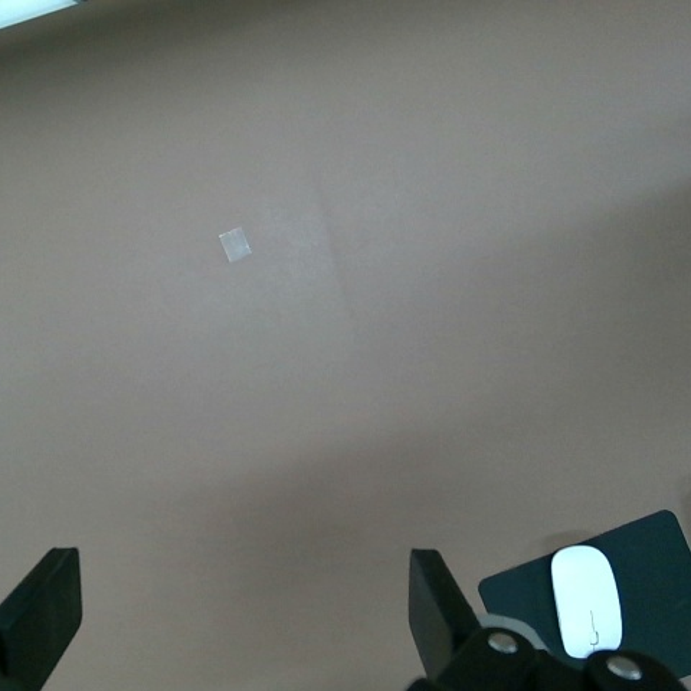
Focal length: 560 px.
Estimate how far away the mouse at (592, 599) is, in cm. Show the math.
Actual span ≈ 6.0 cm
Edges: (555, 605), (618, 596)
Apparent span = √((618 − 555)² + (605 − 596)²) = 64 px
Depth = focal length × actual span ÷ apparent span = 560 × 6.0 ÷ 64 = 52.5 cm
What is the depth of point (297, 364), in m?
0.564
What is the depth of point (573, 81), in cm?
53.8
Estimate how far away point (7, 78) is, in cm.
57.1
